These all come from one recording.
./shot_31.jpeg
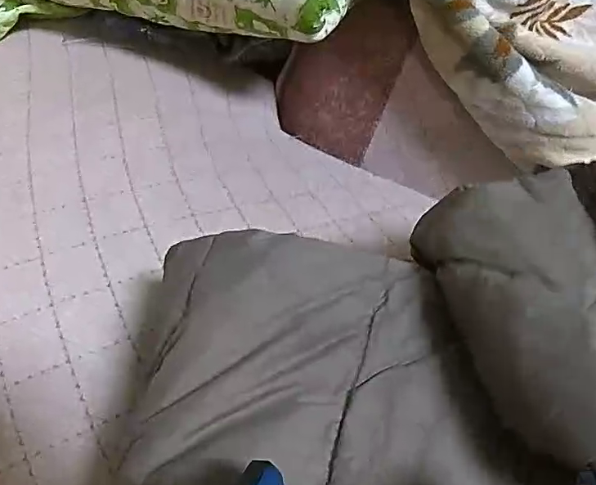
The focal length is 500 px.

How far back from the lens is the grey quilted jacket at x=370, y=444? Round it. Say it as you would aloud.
Six inches.

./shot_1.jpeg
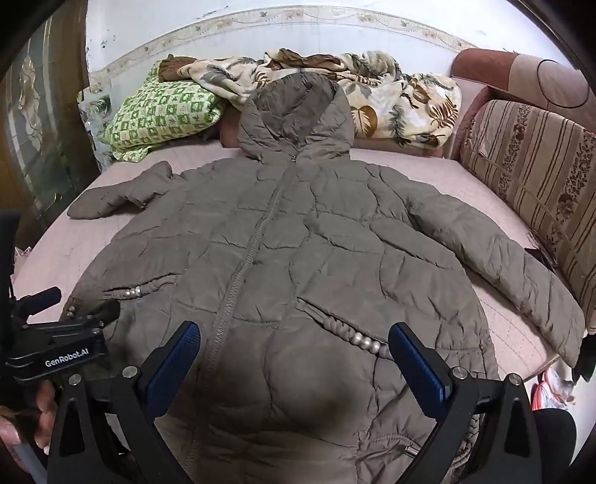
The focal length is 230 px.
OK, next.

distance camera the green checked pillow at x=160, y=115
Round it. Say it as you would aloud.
Twenty-one inches.

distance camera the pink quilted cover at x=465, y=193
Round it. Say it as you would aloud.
Seventeen inches.

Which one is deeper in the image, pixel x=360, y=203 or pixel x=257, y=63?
Pixel x=257, y=63.

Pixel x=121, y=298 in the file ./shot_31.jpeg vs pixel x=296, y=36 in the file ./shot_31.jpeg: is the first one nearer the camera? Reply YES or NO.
YES.

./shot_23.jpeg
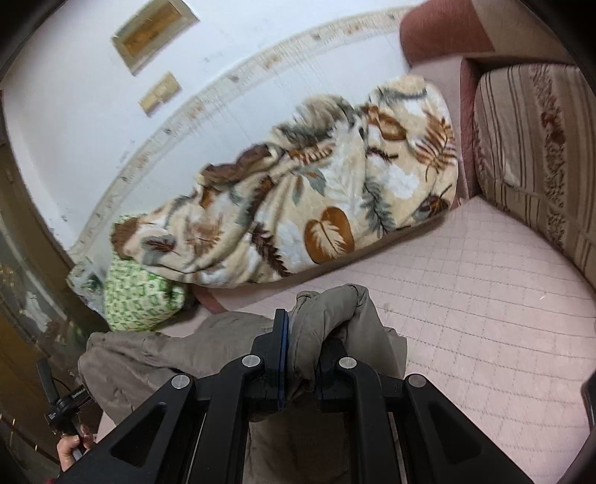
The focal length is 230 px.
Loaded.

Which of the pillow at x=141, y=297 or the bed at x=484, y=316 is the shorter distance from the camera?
The bed.

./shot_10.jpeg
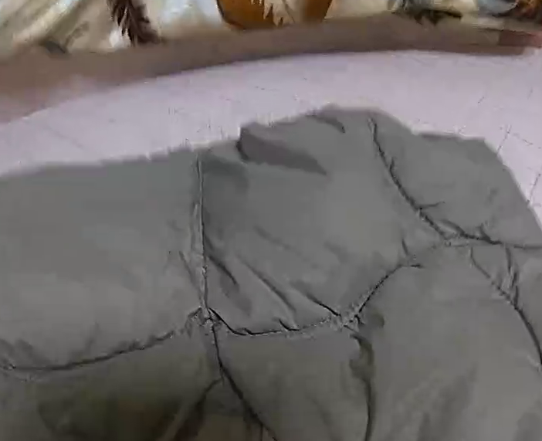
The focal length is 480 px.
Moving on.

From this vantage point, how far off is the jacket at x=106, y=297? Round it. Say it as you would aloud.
Five inches.

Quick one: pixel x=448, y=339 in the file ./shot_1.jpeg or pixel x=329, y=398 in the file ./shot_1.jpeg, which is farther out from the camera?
Pixel x=448, y=339 in the file ./shot_1.jpeg.

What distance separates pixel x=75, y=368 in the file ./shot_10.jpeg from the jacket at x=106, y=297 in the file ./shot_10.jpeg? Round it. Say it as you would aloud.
One inch.

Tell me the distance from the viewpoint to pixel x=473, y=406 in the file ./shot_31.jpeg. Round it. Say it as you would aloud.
Six inches.

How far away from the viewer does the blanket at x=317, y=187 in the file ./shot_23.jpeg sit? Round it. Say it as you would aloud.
Nineteen inches.

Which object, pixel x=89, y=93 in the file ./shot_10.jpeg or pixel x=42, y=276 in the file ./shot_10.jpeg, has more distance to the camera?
Pixel x=89, y=93 in the file ./shot_10.jpeg.

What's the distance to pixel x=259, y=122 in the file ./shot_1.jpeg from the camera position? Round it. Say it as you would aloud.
Nineteen inches.

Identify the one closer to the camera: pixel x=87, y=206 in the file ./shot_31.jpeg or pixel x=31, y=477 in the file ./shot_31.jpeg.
Pixel x=31, y=477 in the file ./shot_31.jpeg.

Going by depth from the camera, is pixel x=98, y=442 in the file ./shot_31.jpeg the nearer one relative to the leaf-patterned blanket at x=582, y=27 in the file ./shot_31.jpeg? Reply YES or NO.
YES.

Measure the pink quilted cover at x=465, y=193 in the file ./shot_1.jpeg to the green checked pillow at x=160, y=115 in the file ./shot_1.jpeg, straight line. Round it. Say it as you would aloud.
Thirty-six inches.

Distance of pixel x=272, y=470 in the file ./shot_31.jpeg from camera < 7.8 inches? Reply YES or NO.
YES.

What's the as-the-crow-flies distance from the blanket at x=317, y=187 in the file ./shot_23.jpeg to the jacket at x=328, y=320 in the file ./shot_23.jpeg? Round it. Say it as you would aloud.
Seventeen inches.

